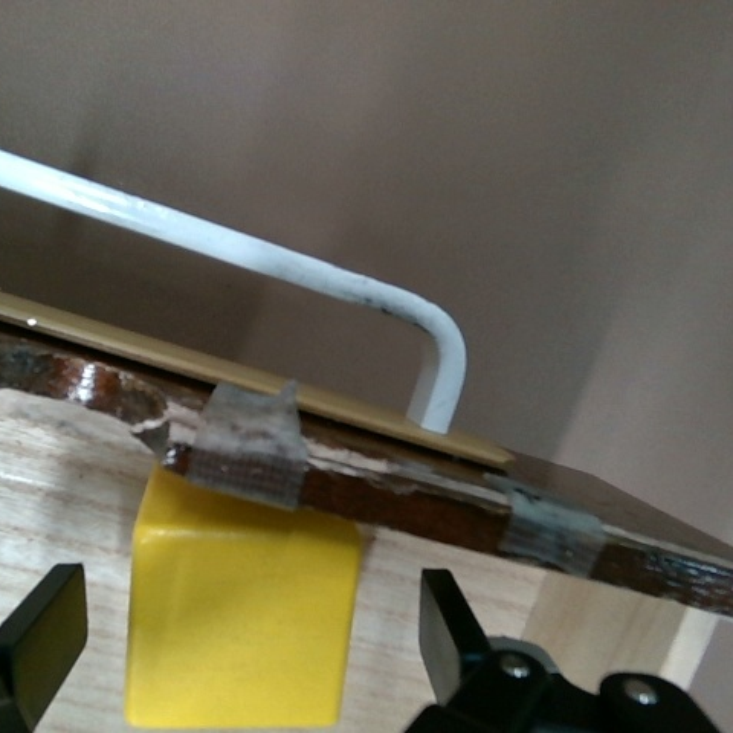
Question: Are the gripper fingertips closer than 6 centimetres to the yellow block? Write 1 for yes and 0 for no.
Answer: 1

